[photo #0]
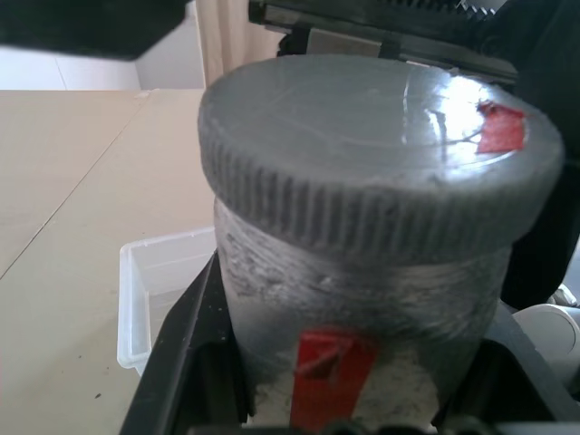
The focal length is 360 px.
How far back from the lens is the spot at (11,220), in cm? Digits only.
35.3
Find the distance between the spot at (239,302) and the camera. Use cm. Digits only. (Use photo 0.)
5.9
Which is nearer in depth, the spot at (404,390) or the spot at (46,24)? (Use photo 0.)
spot at (404,390)
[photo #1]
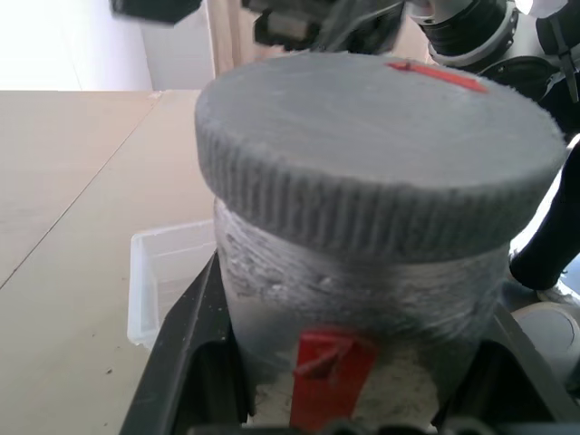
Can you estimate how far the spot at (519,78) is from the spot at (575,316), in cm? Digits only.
29.6
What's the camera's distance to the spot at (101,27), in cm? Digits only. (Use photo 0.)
9.8
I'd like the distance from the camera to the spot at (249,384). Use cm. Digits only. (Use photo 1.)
6.5
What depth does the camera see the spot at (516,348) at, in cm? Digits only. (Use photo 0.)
6.1
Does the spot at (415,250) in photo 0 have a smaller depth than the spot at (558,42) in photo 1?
Yes.
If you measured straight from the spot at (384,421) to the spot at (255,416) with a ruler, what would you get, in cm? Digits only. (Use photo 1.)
2.4
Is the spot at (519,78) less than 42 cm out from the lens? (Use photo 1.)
Yes.
